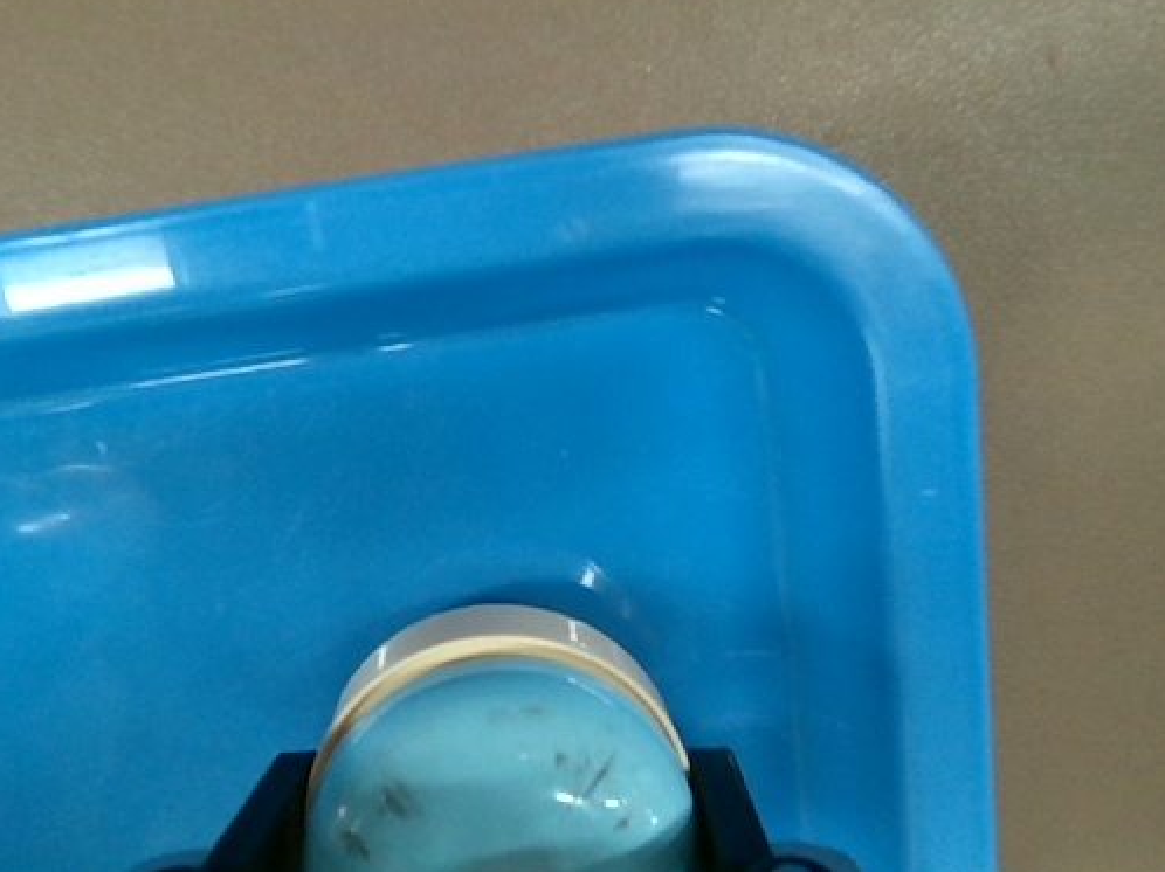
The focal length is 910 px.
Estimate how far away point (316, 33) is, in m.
0.144
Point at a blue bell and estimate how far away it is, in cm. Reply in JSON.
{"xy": [504, 817], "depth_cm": 11.7}
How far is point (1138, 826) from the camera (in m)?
0.173
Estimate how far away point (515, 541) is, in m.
0.160
